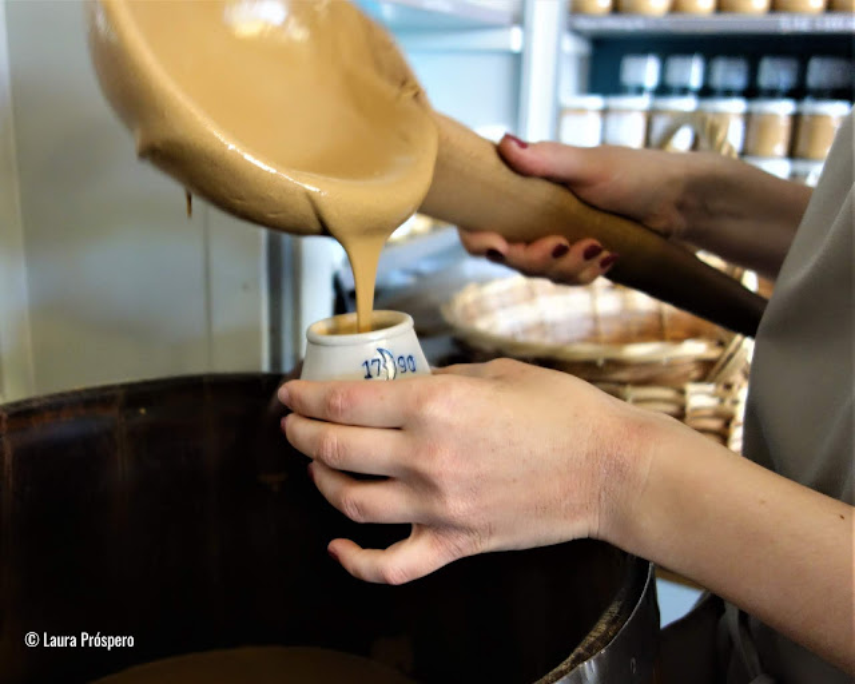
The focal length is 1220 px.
measured depth of the ladle handle at (567, 215) (centimeters) = 81.8
